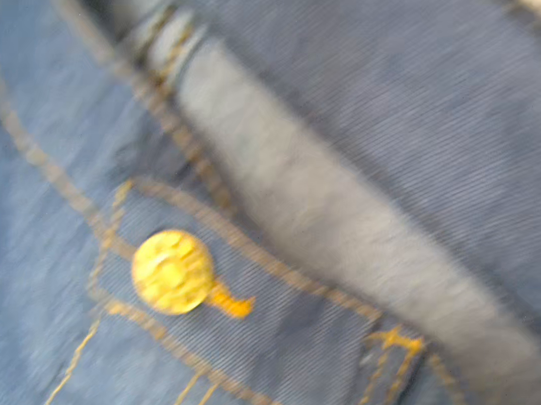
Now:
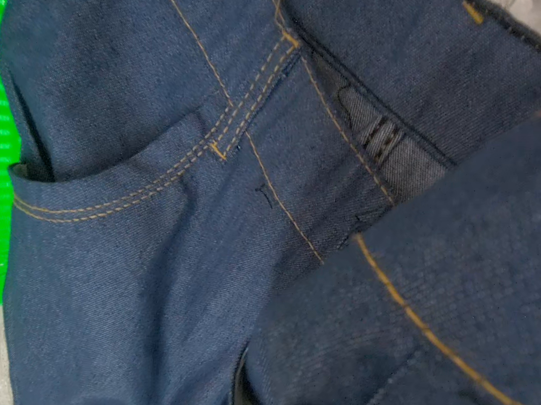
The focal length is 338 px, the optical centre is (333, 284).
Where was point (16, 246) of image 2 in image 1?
out of view
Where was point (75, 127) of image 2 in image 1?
out of view
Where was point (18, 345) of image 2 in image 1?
out of view
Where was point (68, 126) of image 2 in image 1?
out of view
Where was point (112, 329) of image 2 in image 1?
out of view
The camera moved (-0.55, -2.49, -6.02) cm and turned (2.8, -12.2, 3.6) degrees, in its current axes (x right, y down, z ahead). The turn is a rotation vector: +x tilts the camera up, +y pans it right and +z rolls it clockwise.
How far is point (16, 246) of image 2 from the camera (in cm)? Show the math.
In image 1: out of view, so can't triangulate
Estimated depth ≈ 17.0 cm
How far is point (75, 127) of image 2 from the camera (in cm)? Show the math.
In image 1: out of view, so can't triangulate
Estimated depth ≈ 15.6 cm
